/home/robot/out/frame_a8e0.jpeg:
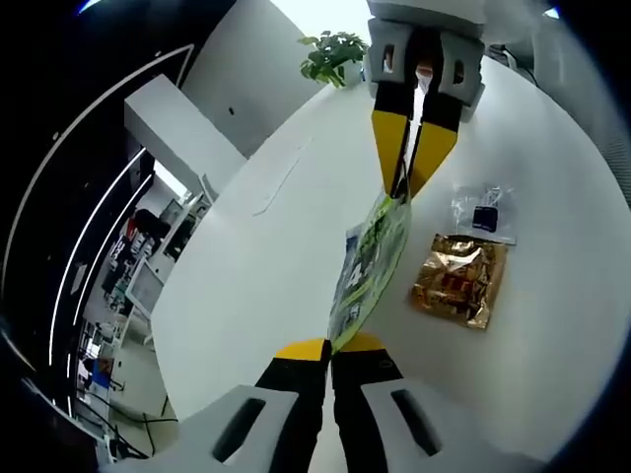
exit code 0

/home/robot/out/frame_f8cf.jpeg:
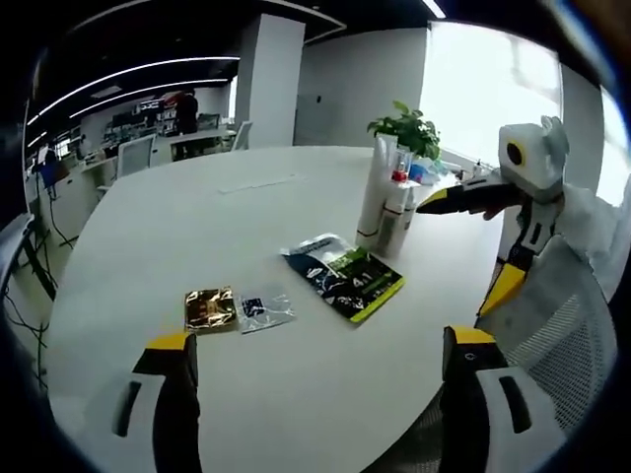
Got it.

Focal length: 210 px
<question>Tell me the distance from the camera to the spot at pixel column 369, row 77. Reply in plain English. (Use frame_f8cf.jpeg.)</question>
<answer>The camera is separated from the spot at pixel column 369, row 77 by 226.7 cm.</answer>
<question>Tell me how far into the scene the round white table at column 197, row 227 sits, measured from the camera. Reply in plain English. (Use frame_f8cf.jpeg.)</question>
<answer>Looking through the camera, the round white table at column 197, row 227 is about 35.4 cm away.</answer>
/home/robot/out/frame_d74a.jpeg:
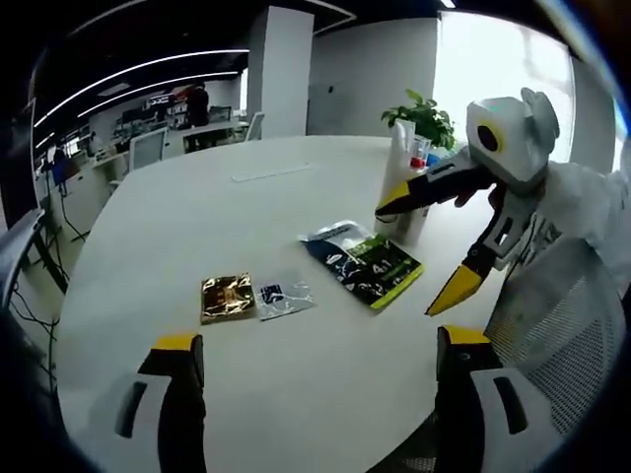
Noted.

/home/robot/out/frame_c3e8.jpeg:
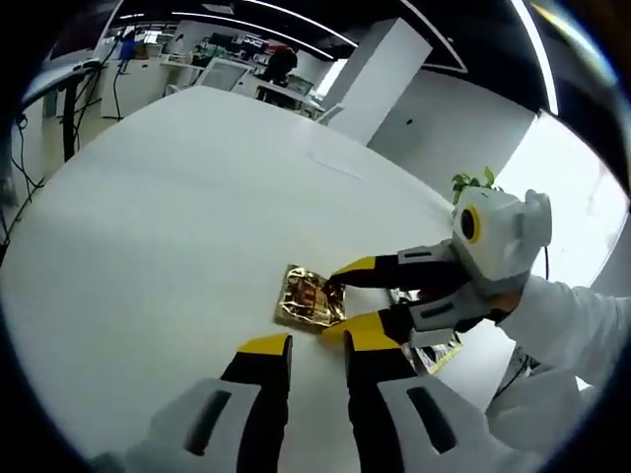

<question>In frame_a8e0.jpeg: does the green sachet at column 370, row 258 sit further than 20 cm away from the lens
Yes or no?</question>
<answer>No.</answer>
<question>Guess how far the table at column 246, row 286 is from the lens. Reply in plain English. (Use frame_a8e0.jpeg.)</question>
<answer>Looking through the camera, the table at column 246, row 286 is about 28.7 cm away.</answer>
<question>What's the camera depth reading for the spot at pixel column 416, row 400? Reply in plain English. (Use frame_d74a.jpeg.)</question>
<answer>The estimated depth of the spot at pixel column 416, row 400 from the camera is 13.1 cm.</answer>
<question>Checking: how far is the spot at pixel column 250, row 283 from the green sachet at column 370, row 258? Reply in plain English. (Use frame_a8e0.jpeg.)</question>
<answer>The direct distance between the spot at pixel column 250, row 283 and the green sachet at column 370, row 258 works out to 22.9 cm.</answer>
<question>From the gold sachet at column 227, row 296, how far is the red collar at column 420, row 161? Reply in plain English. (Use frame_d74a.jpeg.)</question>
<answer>The vector from the gold sachet at column 227, row 296 to the red collar at column 420, row 161 has a length of 32.9 cm.</answer>
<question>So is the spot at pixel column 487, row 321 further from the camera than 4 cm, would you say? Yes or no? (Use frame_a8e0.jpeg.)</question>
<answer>Yes.</answer>
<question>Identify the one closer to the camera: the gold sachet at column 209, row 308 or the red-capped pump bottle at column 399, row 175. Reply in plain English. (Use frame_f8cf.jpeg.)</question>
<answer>Depth-wise, of the gold sachet at column 209, row 308 and the red-capped pump bottle at column 399, row 175, the nearer is the gold sachet.</answer>
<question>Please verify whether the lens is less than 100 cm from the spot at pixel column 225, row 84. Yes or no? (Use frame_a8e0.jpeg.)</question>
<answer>No.</answer>
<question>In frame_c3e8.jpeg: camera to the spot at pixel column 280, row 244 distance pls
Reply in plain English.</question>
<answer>Along the camera's viewing axis, the spot at pixel column 280, row 244 is 21.5 cm out.</answer>
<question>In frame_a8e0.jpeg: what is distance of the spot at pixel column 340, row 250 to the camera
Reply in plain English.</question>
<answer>In camera coordinates, the spot at pixel column 340, row 250 has a depth of 22.0 cm.</answer>
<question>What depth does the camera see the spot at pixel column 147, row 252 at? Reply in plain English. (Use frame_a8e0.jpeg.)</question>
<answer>The depth at the spot at pixel column 147, row 252 is 248.8 cm.</answer>
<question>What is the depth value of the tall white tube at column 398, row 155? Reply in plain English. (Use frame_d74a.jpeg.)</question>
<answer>The depth at the tall white tube at column 398, row 155 is 25.3 cm.</answer>
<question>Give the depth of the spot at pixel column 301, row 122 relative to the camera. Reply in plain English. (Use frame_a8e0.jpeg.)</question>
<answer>In camera coordinates, the spot at pixel column 301, row 122 has a depth of 82.2 cm.</answer>
